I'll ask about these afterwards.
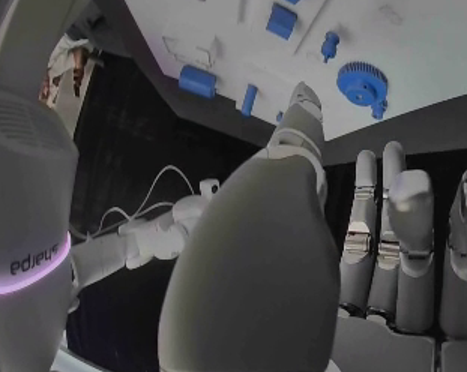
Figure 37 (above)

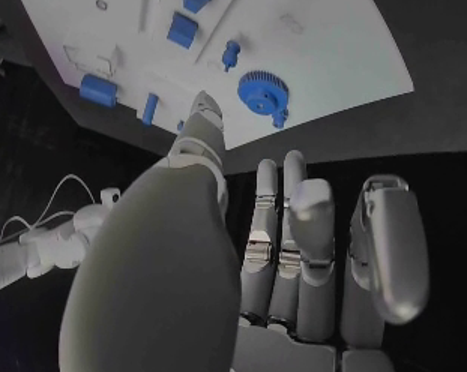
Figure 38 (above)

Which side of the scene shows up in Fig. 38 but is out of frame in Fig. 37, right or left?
Right
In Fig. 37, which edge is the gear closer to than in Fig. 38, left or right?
Right
